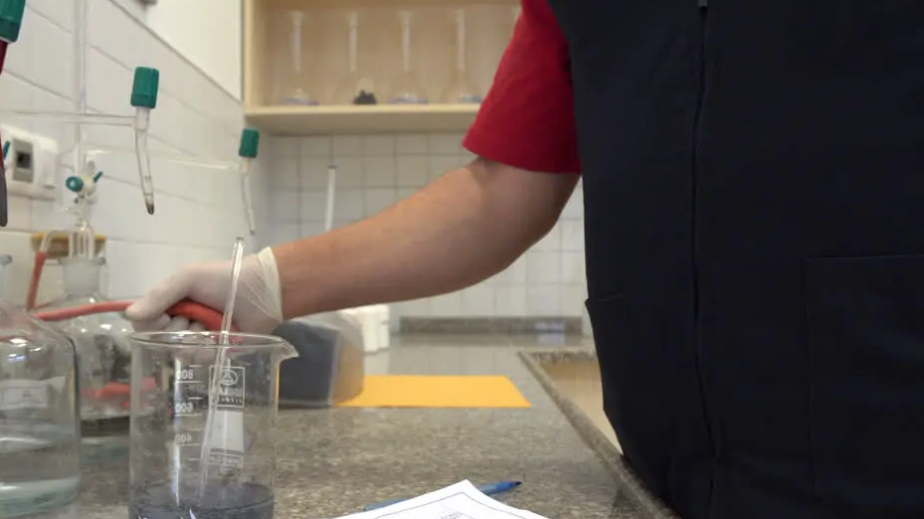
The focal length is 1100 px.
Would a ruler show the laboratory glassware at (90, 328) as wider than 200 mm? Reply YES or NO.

NO.

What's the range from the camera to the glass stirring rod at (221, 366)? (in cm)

Roughly 92.3 cm from the viewpoint.

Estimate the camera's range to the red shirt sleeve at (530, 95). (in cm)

The camera is 127.5 cm from the red shirt sleeve at (530, 95).

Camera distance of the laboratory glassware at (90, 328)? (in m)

It's about 1.273 m away.

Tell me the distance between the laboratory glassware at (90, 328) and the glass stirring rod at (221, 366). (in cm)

They're about 40.2 cm apart.

